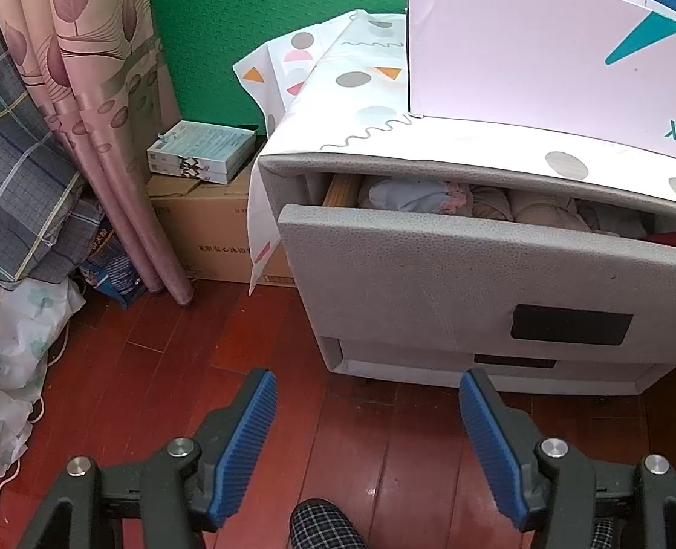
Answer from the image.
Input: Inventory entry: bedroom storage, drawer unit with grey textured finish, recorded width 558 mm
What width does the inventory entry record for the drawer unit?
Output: The recorded width is 558 mm.
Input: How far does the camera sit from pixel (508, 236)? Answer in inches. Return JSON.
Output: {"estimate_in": 8.1}
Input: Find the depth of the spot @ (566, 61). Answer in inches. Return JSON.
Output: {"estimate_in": 7.2}
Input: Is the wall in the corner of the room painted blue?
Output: No, it isn't.
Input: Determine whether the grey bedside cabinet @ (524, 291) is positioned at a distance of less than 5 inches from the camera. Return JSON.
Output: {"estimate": false}
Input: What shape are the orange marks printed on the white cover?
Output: Triangular
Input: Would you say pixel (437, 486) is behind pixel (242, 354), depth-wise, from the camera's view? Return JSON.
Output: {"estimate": false}
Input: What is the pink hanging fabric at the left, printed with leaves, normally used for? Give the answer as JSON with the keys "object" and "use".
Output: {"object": "curtain", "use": "covering a window to block light and give privacy"}
